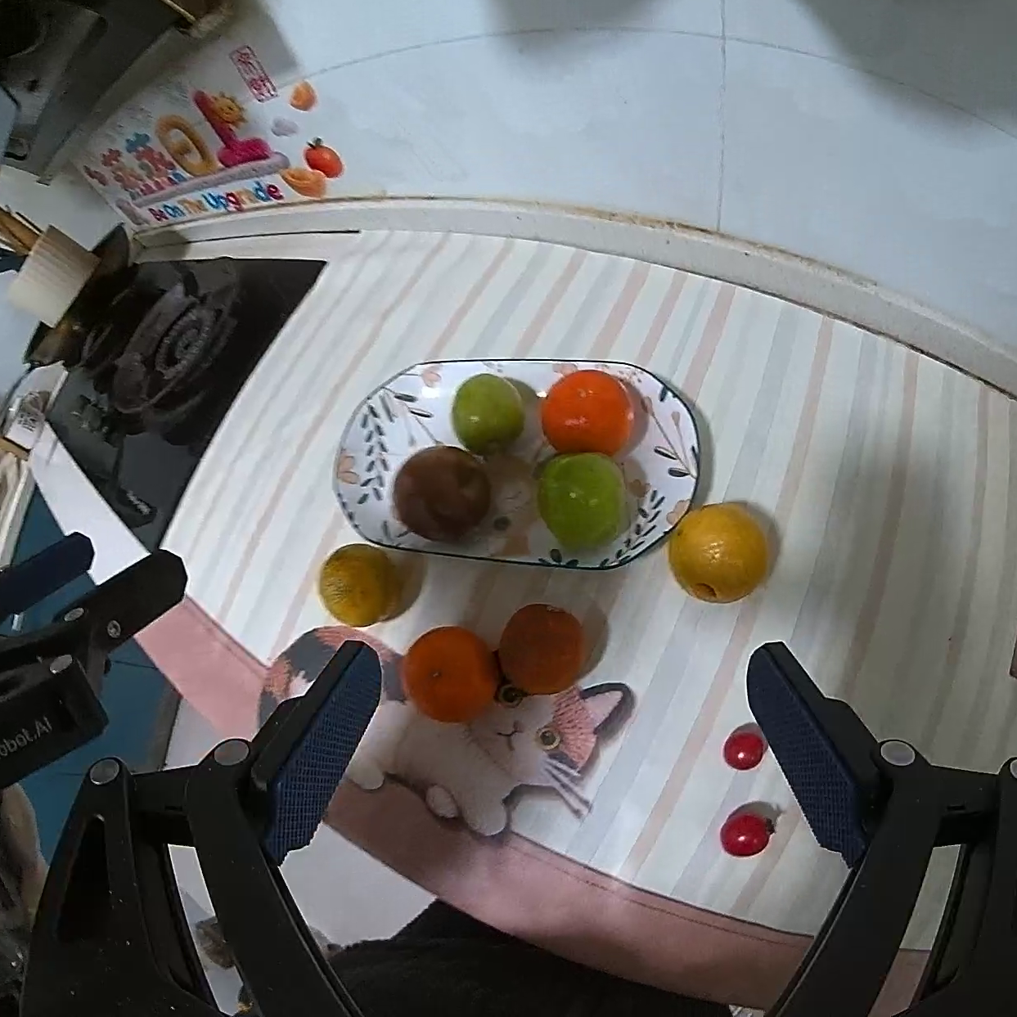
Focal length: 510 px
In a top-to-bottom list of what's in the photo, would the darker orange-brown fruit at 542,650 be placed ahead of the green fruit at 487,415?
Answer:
no
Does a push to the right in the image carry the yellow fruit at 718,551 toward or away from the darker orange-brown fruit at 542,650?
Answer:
away from
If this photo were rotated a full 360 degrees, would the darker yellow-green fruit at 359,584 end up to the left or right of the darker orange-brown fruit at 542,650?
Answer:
left
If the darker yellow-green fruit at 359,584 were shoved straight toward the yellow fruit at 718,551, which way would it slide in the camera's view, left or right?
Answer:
right
